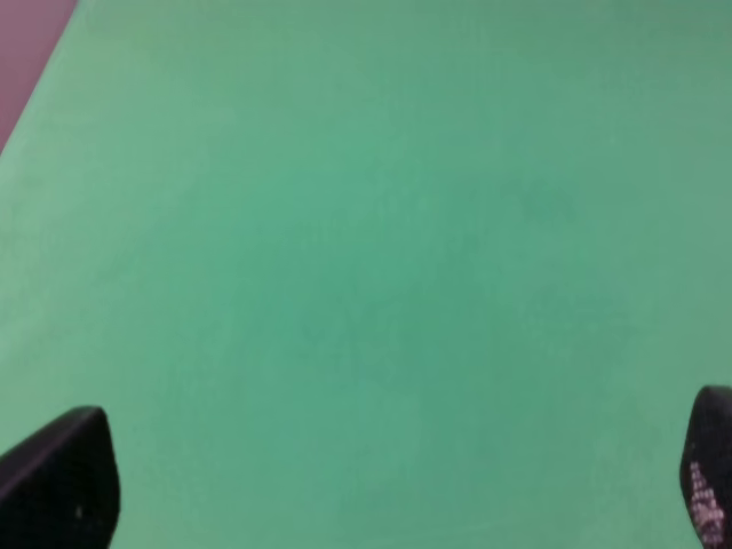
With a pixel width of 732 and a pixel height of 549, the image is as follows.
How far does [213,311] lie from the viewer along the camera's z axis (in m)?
0.393

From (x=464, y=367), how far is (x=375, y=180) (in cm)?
13.8

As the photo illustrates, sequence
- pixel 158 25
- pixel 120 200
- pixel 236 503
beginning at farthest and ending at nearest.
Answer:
pixel 158 25
pixel 120 200
pixel 236 503

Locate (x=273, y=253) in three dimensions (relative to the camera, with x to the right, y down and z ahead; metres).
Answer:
(-0.054, -0.010, 0.414)

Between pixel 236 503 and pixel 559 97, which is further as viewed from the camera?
pixel 559 97

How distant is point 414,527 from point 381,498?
0.021 metres

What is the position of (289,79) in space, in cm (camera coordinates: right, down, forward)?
(-5.2, -13.4, 49.1)

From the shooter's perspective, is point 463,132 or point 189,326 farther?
point 463,132

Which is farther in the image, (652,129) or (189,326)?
(652,129)

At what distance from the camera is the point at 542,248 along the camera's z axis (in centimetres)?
41.8

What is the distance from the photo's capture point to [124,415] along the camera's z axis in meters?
0.360

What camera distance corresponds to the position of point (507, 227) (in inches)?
16.77

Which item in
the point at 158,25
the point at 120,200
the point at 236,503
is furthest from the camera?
the point at 158,25

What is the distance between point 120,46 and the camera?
506 mm

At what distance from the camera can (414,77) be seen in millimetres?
493

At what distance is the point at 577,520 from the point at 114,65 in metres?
0.415

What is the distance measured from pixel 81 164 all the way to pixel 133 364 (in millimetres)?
150

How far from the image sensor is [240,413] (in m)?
0.361

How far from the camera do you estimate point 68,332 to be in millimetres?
384

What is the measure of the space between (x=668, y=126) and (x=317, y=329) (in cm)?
27.7

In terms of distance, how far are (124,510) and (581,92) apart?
1.272ft

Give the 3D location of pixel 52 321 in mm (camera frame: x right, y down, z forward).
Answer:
(-172, 28, 388)

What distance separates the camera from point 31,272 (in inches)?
15.92
